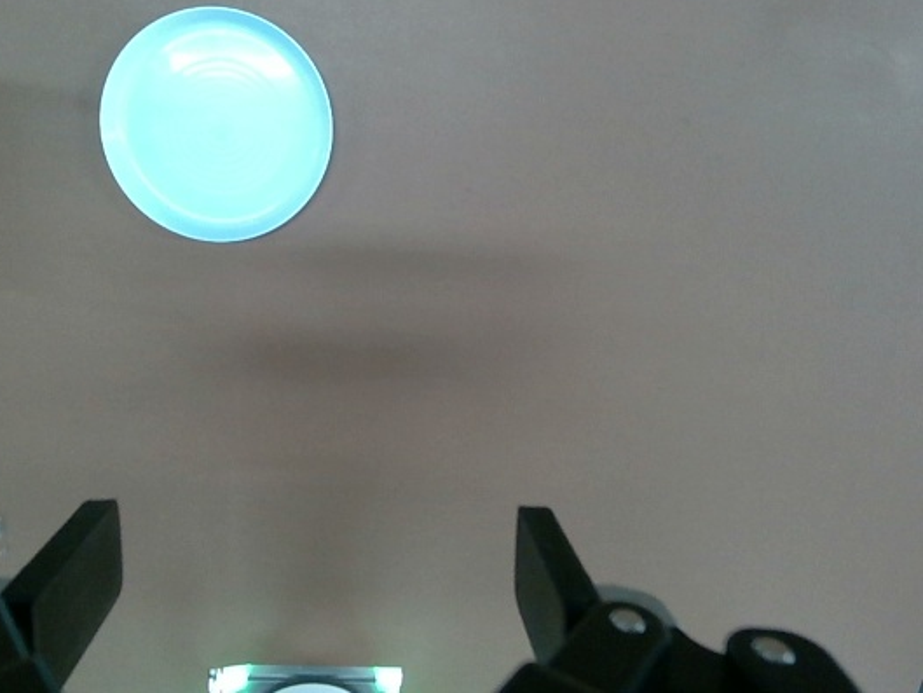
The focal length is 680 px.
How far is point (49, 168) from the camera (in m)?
0.56
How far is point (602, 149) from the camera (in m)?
0.58
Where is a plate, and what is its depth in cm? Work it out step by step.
Pixel: (215, 103)
Endpoints: (216, 7), (216, 241)
Span in the image = 241 − 7 = 234 px
Actual span ≈ 18.7 cm
Depth = focal length × actual span ÷ span in the image = 680 × 18.7 ÷ 234 = 54.3 cm
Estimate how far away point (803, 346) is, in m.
0.63
